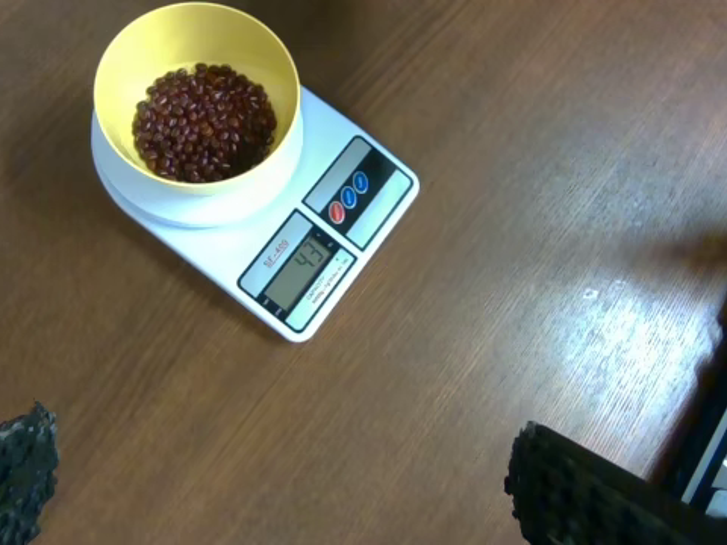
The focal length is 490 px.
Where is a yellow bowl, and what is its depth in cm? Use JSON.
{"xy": [185, 35], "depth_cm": 31.5}
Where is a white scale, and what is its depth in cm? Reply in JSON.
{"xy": [282, 247], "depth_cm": 33.6}
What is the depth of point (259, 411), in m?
0.332
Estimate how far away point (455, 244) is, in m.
0.369
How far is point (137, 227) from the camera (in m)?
0.353
